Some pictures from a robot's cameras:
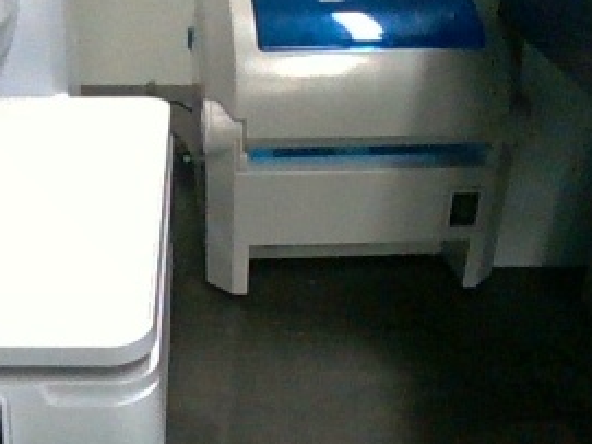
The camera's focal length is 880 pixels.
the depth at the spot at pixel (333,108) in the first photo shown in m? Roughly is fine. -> 0.48
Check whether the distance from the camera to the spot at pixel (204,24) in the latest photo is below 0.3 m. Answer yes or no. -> no
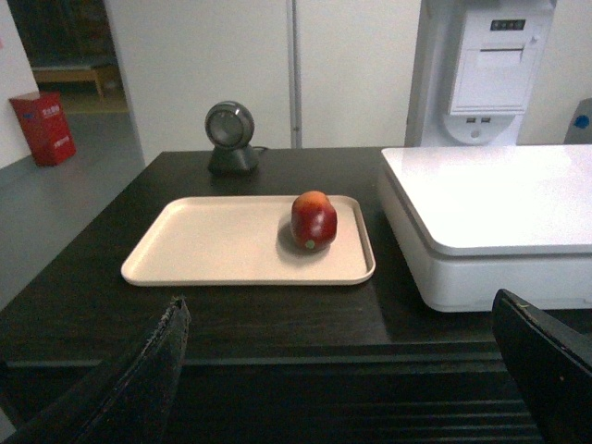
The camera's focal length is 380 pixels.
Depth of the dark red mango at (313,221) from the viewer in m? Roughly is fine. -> 0.46
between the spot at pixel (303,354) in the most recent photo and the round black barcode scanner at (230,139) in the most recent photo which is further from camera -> round black barcode scanner at (230,139) in the most recent photo
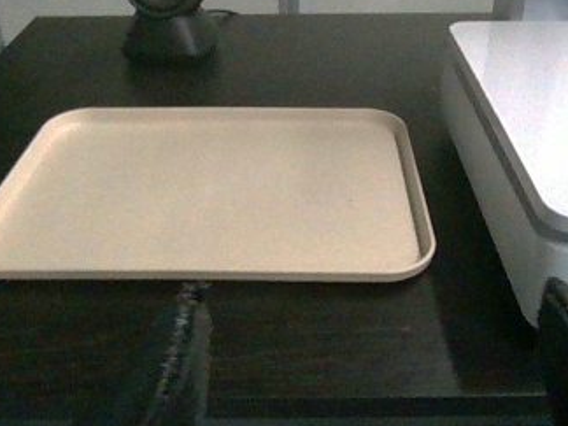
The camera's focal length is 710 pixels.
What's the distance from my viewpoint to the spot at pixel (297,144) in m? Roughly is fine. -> 0.57
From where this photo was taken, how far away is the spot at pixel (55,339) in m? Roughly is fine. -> 0.40
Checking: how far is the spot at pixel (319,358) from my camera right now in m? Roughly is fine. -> 0.39
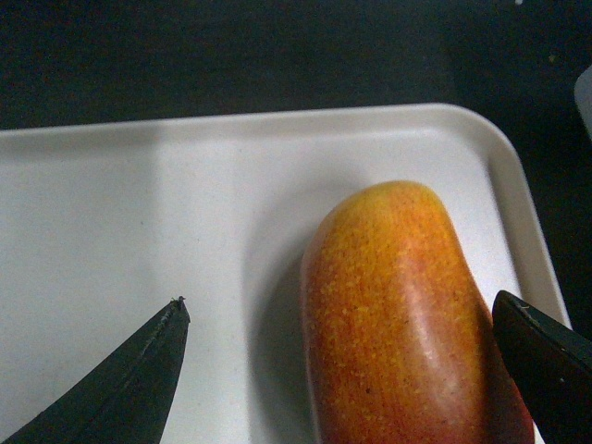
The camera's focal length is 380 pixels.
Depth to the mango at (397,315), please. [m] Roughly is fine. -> 0.09
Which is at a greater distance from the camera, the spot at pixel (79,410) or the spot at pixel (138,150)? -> spot at pixel (138,150)
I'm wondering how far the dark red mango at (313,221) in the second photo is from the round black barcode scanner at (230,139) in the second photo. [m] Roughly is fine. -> 0.34
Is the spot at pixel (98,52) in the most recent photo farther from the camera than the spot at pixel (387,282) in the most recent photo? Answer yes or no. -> yes
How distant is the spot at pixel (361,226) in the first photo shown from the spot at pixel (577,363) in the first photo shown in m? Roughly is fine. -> 0.14
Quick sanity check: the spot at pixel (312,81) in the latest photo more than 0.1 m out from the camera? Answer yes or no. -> yes
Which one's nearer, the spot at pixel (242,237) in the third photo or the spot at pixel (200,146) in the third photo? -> spot at pixel (242,237) in the third photo
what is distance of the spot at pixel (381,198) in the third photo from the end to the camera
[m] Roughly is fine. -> 0.56
